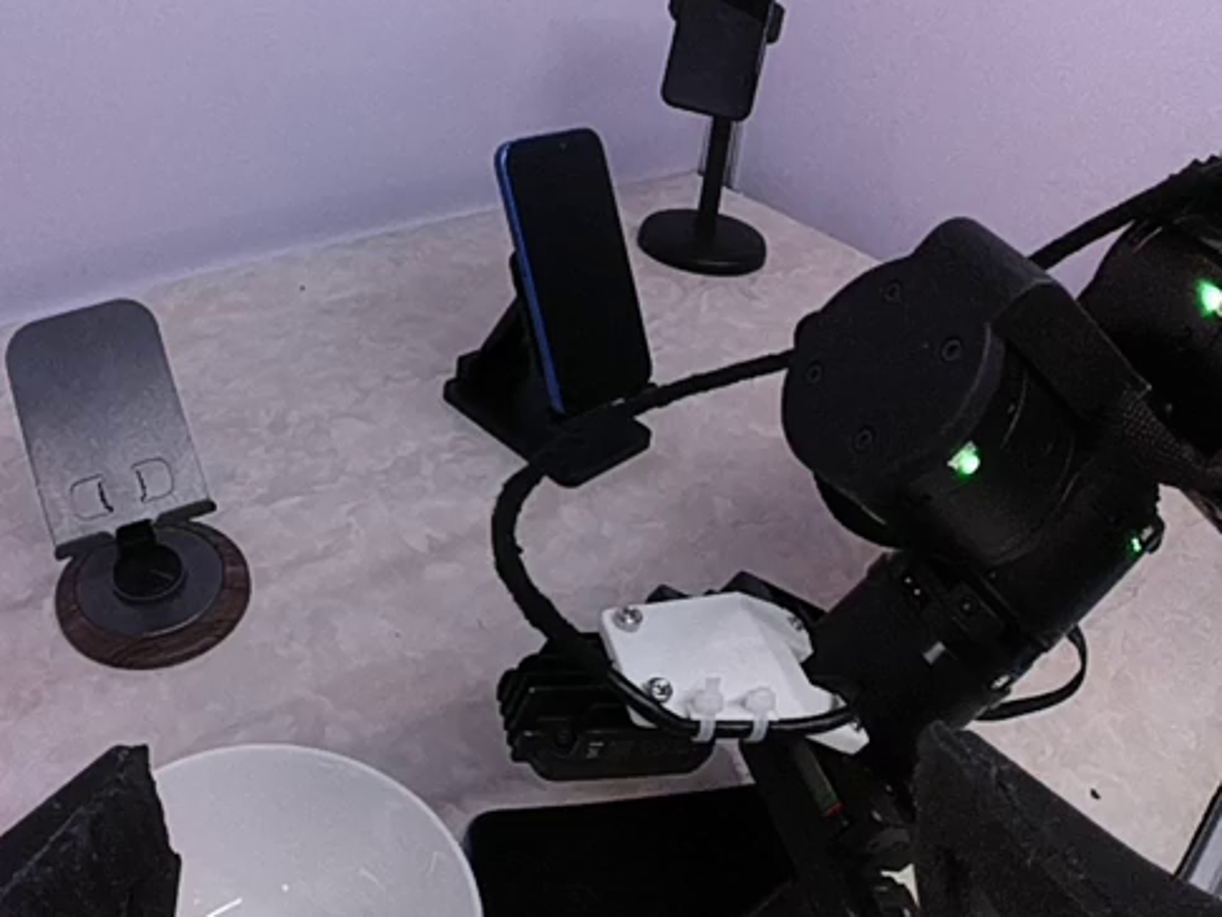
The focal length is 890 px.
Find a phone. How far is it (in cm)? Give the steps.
Position in the image: (580, 293)
Opposite edges: (545, 137), (602, 403)
Span in the image = sqrt((602 - 545)**2 + (403 - 137)**2) = 272 px
True span ~ 14.2 cm
Depth = focal length * true span / span in the image = 890 * 14.2 / 272 = 46.5 cm
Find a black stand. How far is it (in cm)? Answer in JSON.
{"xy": [495, 384], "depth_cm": 53.6}
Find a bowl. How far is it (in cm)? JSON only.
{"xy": [316, 860], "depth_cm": 23.3}
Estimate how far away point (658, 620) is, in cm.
22.3
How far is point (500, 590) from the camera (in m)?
0.401
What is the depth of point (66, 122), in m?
0.564
